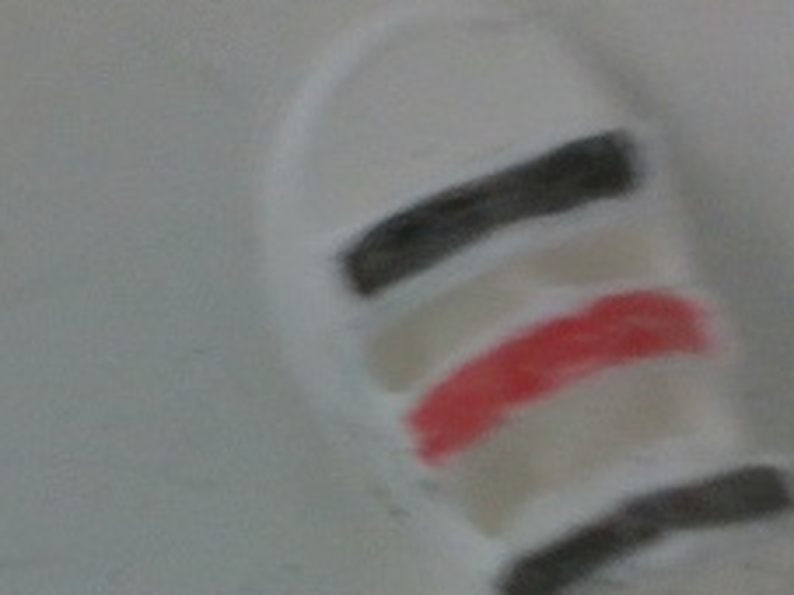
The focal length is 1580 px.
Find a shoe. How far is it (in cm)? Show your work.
Location: (554, 449)
Opposite edges: (411, 522), (737, 378)
Size in pixels = √((737 − 411)² + (522 − 378)²) = 356 px
Physical size ≈ 4.5 cm
Distance from the camera = focal length × physical size / size in pixels = 1580 × 4.5 / 356 = 20.0 cm
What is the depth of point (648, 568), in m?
0.192
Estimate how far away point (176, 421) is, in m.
0.230
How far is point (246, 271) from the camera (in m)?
0.226
